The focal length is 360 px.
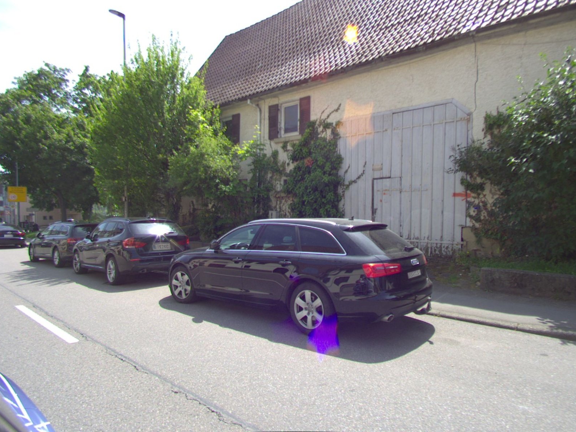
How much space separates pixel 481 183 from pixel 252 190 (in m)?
7.59

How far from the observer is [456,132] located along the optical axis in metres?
8.37

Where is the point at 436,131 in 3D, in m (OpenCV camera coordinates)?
(3.65, -2.01, 8.71)

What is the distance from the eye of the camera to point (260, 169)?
12730 millimetres

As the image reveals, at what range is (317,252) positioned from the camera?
449 centimetres

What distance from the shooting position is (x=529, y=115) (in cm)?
600

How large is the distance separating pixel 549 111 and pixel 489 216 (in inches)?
109

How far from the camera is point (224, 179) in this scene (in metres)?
10.7

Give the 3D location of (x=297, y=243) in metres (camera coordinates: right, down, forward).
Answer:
(0.12, 0.35, 4.75)

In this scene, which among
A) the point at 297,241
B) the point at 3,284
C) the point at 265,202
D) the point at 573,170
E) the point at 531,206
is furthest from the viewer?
the point at 265,202

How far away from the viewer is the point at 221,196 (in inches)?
420

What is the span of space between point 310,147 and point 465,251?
536 centimetres

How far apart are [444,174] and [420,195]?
749mm

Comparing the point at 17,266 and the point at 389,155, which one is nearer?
the point at 389,155

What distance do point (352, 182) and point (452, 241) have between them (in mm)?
3177

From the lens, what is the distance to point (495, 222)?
26.0ft

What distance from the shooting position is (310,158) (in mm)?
11161

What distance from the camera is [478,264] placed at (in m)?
7.71

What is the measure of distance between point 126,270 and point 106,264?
2.93 feet

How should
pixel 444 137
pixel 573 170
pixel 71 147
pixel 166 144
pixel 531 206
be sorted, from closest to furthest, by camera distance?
pixel 573 170 < pixel 531 206 < pixel 444 137 < pixel 166 144 < pixel 71 147

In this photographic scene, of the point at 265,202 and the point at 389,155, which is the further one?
the point at 265,202

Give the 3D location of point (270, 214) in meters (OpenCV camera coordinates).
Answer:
(-0.59, -0.06, 12.17)

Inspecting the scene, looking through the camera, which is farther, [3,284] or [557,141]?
[3,284]
